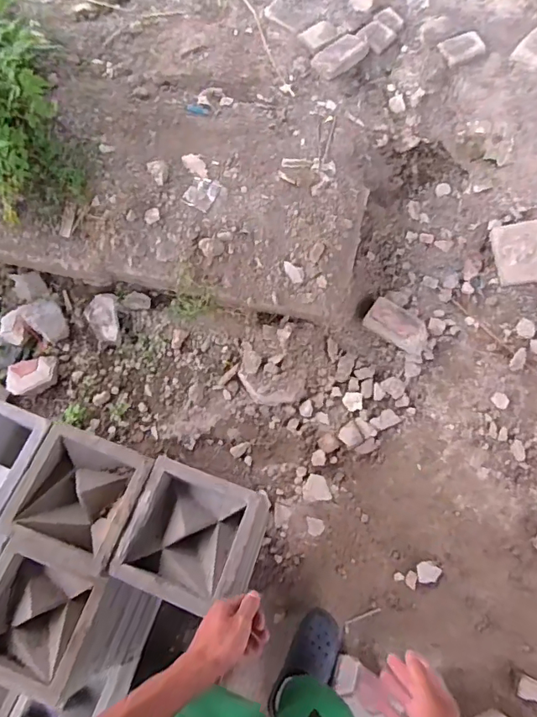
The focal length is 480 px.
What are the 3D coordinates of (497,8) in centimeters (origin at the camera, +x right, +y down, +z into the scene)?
(81.7, -125.3, 170.7)

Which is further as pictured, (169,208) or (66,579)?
(169,208)

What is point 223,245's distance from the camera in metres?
1.407

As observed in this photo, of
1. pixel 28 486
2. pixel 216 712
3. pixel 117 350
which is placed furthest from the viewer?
pixel 117 350

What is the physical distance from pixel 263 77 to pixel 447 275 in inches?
37.38

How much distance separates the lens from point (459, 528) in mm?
1424

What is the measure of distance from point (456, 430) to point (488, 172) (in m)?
0.883

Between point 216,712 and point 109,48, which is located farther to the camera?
point 109,48

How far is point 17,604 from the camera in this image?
0.842 metres

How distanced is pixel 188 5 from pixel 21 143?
102.4cm

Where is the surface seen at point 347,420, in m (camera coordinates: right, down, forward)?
(0.245, 0.189, 1.531)

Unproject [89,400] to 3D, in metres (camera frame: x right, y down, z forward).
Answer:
(-0.567, 0.129, 1.514)

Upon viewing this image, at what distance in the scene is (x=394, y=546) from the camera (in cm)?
141.6

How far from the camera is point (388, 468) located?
1485mm

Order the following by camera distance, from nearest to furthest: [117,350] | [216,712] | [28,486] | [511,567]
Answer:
[216,712], [28,486], [511,567], [117,350]

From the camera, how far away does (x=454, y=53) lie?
1647 millimetres

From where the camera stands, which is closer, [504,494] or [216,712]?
[216,712]

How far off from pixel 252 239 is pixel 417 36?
39.19 inches

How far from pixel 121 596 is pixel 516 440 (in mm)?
1184

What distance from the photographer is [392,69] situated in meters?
1.657

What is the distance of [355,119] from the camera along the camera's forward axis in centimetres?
161.3

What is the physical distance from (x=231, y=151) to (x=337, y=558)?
4.071 feet

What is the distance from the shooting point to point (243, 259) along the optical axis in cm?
142.2
